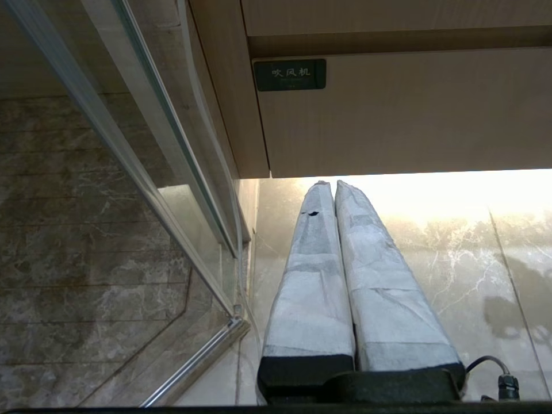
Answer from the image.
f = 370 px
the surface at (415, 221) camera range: 84.1 cm
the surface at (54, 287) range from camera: 78.6 cm
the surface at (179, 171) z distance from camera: 49.7 cm
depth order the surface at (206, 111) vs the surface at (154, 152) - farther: the surface at (206, 111)
